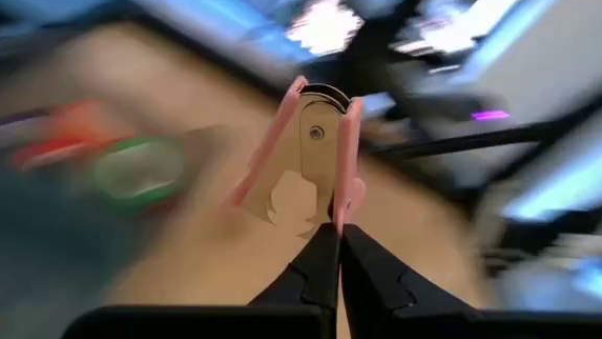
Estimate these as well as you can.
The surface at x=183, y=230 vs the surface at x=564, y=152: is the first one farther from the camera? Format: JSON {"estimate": false}
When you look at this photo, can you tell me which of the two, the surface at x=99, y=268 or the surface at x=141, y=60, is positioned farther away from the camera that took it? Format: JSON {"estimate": "surface at x=141, y=60"}
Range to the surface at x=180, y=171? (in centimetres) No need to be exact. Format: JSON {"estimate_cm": 33}
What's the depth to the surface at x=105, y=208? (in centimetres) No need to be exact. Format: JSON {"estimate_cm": 29}
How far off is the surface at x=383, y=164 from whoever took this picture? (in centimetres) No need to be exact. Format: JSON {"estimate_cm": 69}
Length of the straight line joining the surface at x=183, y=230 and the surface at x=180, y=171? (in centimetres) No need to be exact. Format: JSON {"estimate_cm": 6}
